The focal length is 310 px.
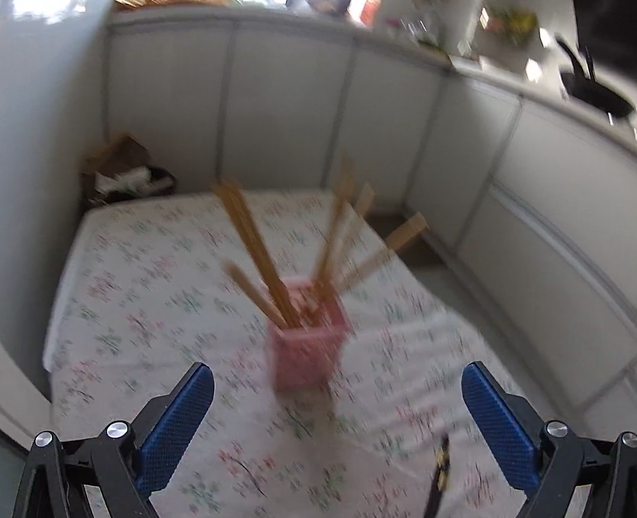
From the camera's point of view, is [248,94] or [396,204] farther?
[396,204]

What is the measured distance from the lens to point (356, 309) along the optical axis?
1.480ft

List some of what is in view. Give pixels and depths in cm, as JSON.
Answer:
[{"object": "floral bench", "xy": [152, 263], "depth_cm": 43.8}]

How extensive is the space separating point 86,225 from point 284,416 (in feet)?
1.717

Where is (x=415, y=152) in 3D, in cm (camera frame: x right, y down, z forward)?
(39.7, -45.1, 118.8)

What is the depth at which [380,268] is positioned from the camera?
1.777ft

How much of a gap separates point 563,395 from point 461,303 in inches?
19.39

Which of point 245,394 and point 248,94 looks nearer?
point 245,394

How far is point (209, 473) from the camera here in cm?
22.8

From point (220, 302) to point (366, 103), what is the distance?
35.30 inches

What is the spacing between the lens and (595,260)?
546 mm

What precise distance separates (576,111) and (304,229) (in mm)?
779

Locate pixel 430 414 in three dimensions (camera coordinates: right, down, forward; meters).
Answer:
(0.134, 0.187, 0.319)

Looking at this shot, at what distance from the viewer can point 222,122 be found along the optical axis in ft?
2.873

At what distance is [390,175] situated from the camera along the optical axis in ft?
4.034

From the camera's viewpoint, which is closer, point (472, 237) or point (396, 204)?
point (472, 237)

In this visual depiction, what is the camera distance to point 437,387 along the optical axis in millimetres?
352

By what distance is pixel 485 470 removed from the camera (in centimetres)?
25.5
